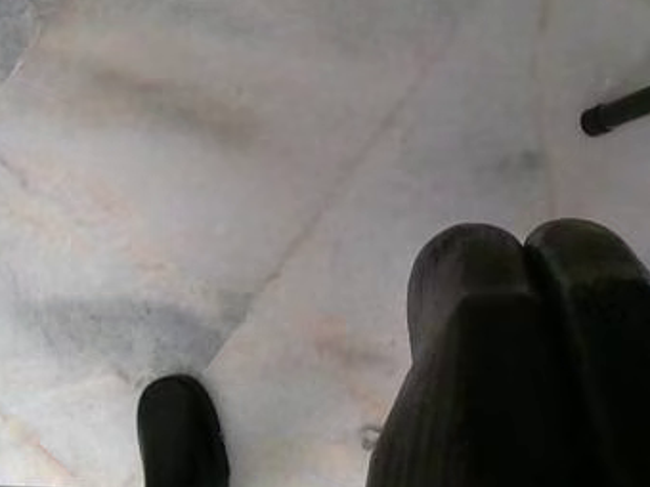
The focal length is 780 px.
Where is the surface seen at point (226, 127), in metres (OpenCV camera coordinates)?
(-0.084, -0.102, 0.700)

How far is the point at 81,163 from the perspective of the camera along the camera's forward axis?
2.398ft

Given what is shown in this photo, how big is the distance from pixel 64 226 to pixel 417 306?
68.6 centimetres

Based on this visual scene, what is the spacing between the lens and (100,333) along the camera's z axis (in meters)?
0.716

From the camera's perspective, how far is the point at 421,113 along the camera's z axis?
0.662 m

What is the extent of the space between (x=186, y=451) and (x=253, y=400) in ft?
0.218

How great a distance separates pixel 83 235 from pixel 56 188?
0.051m

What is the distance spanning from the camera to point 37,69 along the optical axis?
2.455 feet

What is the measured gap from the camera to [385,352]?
25.77 inches

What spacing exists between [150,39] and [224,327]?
26.8cm

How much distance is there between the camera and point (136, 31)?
2.380 feet

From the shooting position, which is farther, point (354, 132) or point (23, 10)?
point (23, 10)

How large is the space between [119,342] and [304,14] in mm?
331

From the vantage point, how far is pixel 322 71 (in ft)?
2.240

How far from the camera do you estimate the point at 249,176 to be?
69.2cm

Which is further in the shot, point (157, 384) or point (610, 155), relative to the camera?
point (157, 384)

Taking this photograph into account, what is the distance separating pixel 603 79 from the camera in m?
0.629

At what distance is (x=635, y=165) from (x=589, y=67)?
0.092 metres

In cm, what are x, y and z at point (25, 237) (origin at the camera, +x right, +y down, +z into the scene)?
(-26.4, -0.5, 74.0)

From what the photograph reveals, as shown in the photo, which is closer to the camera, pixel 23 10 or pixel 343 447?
pixel 343 447

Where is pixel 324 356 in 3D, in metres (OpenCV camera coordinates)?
(0.001, 0.096, 0.667)
